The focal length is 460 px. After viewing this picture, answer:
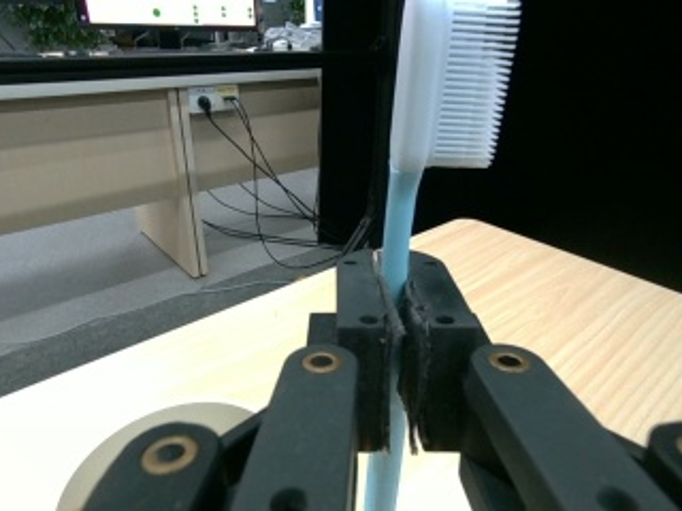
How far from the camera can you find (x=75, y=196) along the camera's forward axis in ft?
4.085

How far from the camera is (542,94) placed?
3.233ft

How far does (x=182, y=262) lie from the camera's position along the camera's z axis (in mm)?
1637

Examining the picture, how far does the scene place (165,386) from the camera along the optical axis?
0.319m

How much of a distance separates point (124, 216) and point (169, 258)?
49.9 cm

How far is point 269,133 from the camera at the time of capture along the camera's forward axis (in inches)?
60.13

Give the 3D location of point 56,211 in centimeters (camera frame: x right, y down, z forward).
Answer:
(-75.3, -11.6, 123.3)

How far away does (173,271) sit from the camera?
5.436 ft

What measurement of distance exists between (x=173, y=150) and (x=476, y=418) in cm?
142.6

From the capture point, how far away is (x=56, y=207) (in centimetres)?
122.8

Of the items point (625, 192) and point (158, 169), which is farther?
point (158, 169)

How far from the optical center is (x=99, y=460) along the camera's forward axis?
0.157m

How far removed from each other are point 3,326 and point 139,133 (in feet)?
2.291

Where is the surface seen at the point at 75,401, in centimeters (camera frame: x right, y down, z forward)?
(-17.3, 9.5, 30.3)

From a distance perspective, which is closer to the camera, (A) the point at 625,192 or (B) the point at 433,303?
(B) the point at 433,303

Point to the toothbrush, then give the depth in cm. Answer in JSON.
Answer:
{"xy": [399, 228], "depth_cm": 9.1}

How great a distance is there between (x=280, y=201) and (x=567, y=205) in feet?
3.975
